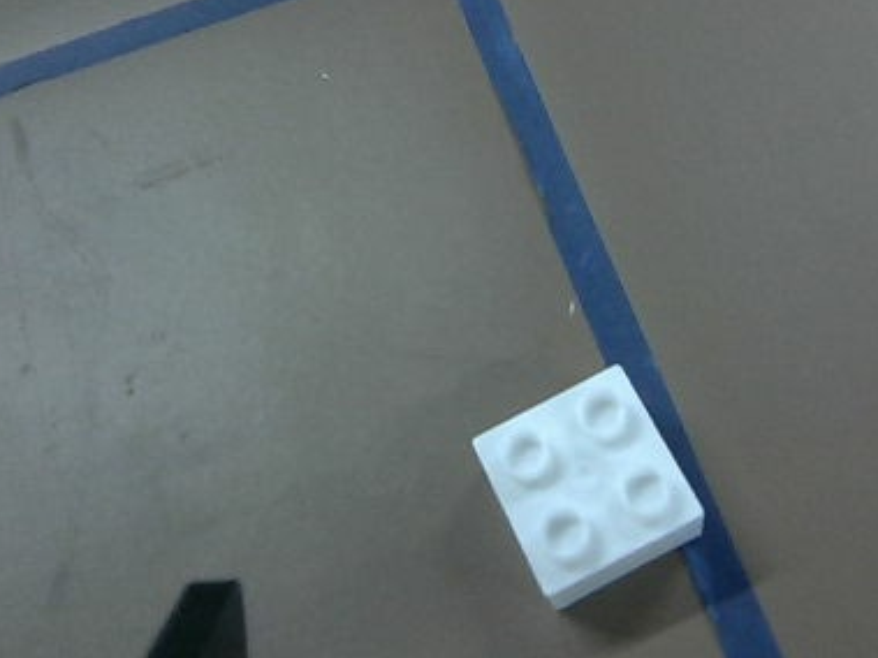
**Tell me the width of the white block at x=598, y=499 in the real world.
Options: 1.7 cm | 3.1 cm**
3.1 cm

